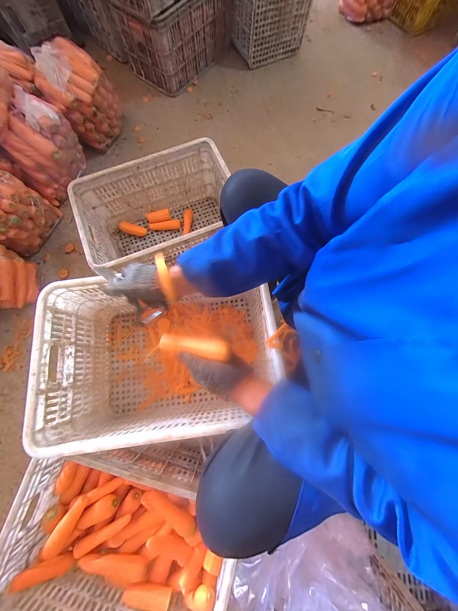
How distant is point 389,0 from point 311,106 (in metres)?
0.926

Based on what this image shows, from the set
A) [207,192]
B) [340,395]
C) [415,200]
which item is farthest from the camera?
[207,192]

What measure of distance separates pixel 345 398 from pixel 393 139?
9.81 inches

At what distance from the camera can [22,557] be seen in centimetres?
55.1

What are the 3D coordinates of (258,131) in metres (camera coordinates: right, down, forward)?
(0.160, -0.948, 1.170)

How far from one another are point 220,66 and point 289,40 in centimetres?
42.4

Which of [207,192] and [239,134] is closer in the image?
[207,192]

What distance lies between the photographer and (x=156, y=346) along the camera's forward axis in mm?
833

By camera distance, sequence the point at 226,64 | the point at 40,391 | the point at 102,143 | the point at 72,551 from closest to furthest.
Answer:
1. the point at 40,391
2. the point at 72,551
3. the point at 102,143
4. the point at 226,64

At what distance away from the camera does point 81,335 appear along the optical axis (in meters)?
0.702

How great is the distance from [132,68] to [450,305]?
6.685 ft

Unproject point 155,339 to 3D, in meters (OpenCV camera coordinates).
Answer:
(-0.287, 0.134, 0.838)

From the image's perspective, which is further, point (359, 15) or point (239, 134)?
point (359, 15)

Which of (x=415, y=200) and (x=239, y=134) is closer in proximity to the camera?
(x=415, y=200)

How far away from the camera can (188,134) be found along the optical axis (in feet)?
3.747

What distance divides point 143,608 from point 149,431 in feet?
1.558

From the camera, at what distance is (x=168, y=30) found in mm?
1049

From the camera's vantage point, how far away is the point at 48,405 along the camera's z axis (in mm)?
545

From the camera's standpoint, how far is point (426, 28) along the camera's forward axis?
1309mm

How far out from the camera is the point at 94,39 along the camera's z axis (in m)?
1.466

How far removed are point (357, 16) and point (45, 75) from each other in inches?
73.71

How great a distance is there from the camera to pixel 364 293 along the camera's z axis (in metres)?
0.199

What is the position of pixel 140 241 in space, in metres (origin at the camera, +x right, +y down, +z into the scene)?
(-0.401, -0.290, 0.968)
